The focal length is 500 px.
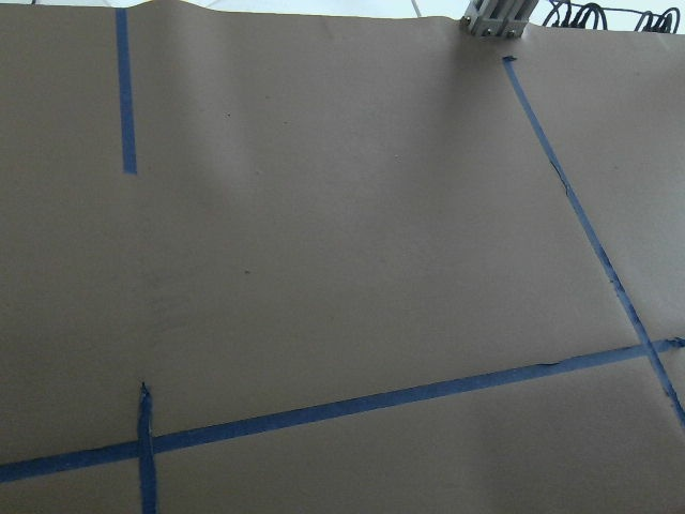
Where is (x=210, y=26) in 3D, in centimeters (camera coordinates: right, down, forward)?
(-13.0, -22.8, 48.5)

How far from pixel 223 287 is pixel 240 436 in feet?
0.348

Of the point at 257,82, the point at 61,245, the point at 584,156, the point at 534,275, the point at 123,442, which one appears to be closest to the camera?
the point at 123,442

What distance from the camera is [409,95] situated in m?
0.502

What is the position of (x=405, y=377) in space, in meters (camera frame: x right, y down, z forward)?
(0.045, 0.086, 0.365)

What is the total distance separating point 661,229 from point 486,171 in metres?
0.188

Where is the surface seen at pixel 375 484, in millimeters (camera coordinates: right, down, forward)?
(21, 148, 327)

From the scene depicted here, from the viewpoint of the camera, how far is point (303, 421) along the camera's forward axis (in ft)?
1.101

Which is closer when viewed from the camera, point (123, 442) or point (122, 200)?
point (123, 442)

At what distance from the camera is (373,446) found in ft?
1.108

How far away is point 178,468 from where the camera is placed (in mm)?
306

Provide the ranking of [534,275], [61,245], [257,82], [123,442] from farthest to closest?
[257,82] > [534,275] > [61,245] > [123,442]

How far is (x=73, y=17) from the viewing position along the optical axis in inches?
17.86

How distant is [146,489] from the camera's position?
0.977 ft

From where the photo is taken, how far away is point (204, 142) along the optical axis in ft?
1.385

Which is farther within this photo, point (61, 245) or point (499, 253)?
point (499, 253)

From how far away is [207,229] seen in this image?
0.385 metres

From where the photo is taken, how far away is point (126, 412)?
31.5cm

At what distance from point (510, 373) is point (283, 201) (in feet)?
0.741

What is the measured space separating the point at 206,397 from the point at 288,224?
0.148 m

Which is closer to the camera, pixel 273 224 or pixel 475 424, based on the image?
pixel 475 424

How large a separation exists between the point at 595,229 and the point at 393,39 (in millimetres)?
287

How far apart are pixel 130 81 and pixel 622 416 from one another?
493 mm
